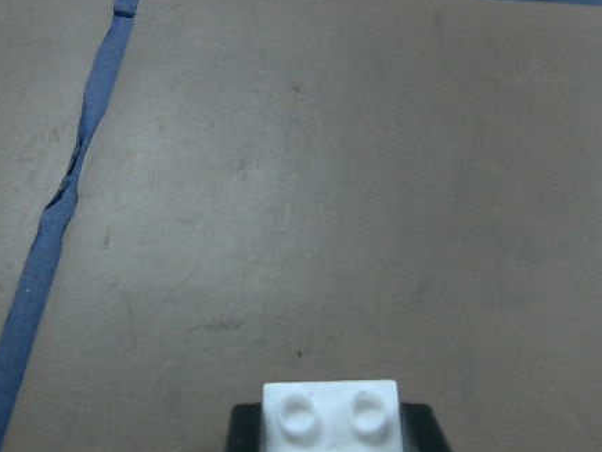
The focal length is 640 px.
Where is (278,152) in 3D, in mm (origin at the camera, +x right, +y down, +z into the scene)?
(-7, -25, 215)

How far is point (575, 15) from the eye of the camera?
0.244 metres

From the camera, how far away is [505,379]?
0.587 feet

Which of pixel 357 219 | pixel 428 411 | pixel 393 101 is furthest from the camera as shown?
pixel 393 101

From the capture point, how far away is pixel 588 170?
0.211 m

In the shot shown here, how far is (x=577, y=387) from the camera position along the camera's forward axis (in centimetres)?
17.8

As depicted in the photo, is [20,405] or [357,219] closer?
[20,405]

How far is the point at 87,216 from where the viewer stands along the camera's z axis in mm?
204

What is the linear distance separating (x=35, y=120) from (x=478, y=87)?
6.17 inches

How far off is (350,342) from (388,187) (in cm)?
5.4

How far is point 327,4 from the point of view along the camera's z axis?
247mm

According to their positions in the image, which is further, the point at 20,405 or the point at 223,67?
the point at 223,67

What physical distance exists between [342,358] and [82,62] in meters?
0.145

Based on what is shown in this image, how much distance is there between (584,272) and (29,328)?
16.5 cm

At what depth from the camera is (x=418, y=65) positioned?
0.233 meters

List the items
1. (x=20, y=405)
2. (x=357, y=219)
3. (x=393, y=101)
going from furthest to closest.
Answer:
(x=393, y=101)
(x=357, y=219)
(x=20, y=405)

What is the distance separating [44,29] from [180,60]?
0.056 m

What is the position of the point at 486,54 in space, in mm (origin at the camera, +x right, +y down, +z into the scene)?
(68, -63, 235)

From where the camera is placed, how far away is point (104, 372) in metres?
0.180

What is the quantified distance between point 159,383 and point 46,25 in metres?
0.150

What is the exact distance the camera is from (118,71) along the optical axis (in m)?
0.232

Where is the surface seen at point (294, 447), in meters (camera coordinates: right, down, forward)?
(-0.002, 0.050, 0.145)

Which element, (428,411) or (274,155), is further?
(274,155)
